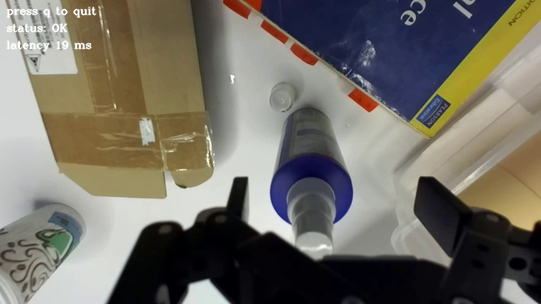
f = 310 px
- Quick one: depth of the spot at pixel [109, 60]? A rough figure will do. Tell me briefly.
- Approximately 245 mm.
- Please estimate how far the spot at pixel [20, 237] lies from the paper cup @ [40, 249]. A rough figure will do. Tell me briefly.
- Estimated: 21 mm.
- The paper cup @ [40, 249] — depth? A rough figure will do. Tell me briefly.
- Around 303 mm.
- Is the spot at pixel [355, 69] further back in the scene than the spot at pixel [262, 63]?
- No.
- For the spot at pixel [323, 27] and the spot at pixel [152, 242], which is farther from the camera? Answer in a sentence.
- The spot at pixel [323, 27], it's more distant.
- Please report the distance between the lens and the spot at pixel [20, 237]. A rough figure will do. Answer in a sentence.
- The depth is 296 mm.
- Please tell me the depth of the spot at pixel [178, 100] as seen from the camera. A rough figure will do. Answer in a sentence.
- The spot at pixel [178, 100] sits about 252 mm away.
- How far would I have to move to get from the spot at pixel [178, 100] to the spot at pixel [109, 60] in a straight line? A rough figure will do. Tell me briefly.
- ~61 mm
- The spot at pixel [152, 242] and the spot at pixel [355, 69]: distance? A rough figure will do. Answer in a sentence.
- It comes to 209 mm.
